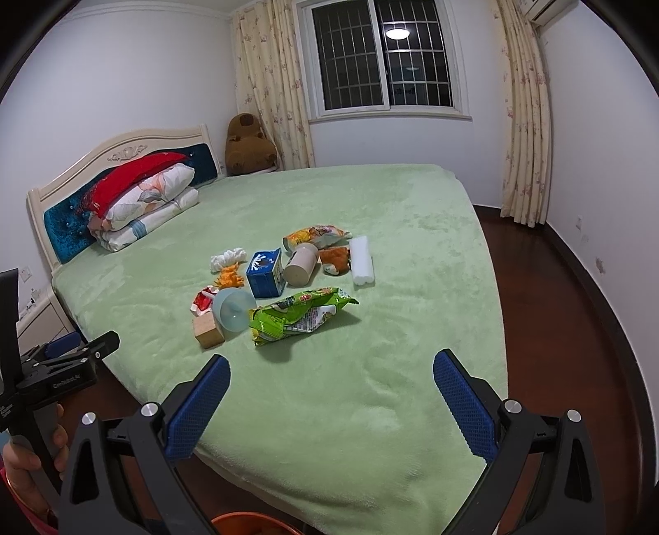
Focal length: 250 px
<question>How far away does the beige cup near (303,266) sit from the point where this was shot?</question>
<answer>about 42.5 centimeters</answer>
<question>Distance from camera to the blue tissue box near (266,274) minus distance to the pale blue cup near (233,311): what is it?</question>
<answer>about 5.5 centimeters</answer>
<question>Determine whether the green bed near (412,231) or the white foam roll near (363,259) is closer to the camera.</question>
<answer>the white foam roll</answer>
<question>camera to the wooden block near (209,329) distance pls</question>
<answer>about 31.9 centimeters</answer>
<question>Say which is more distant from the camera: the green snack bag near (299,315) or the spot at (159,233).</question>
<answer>the spot at (159,233)</answer>
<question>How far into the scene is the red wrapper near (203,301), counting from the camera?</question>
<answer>about 36.5 centimeters</answer>
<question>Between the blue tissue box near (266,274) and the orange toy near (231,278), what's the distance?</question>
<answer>about 10.5 centimeters</answer>
